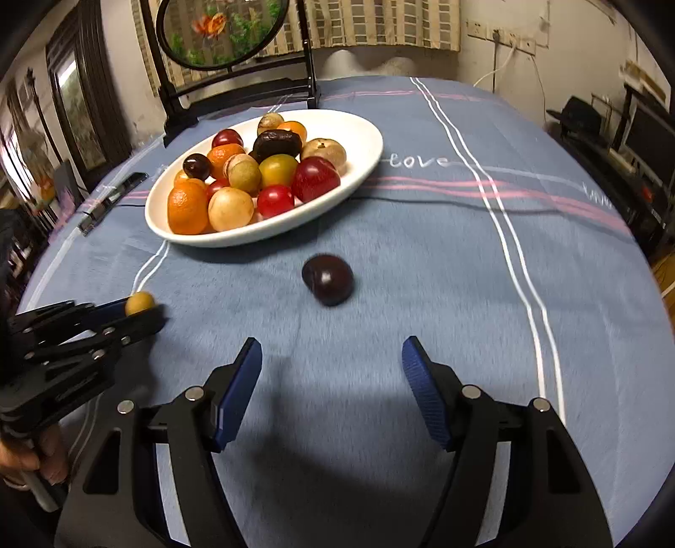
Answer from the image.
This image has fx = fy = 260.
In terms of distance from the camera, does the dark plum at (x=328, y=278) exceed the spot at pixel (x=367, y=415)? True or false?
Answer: True
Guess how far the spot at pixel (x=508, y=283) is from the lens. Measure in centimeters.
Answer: 15 cm
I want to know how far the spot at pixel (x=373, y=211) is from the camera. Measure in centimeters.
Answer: 20 cm
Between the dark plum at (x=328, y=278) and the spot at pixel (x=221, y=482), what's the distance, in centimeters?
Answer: 13 cm
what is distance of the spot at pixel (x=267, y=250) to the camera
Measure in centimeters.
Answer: 19 cm
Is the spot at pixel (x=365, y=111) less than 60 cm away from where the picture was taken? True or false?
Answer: True
